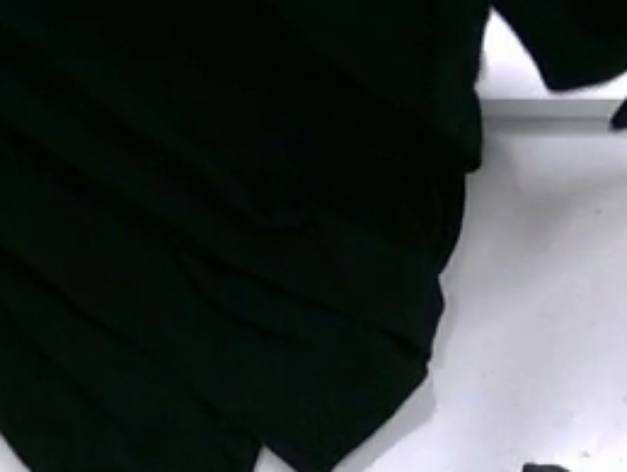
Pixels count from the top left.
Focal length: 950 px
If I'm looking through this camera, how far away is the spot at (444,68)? 0.408 m
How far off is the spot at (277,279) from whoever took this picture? 0.450 m
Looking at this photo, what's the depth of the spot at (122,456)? 0.473 m
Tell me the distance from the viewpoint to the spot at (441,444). 0.458 m
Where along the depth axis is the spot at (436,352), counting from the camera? 0.482 m
